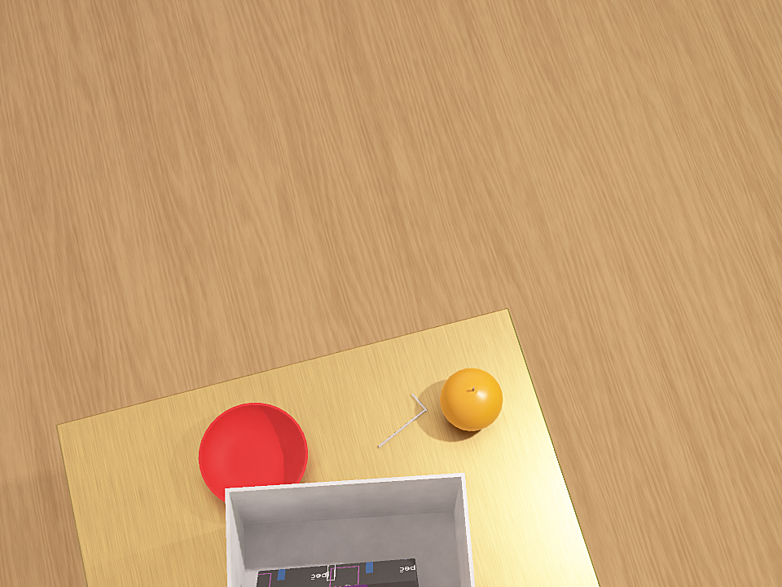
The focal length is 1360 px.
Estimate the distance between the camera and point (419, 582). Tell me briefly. About 5.3 feet from the camera.
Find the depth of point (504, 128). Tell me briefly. Somewhere near 9.4 feet.
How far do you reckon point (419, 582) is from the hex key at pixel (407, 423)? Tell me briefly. Around 0.6 feet, point to point.
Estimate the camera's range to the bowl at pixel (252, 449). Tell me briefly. Looks like 5.4 feet.
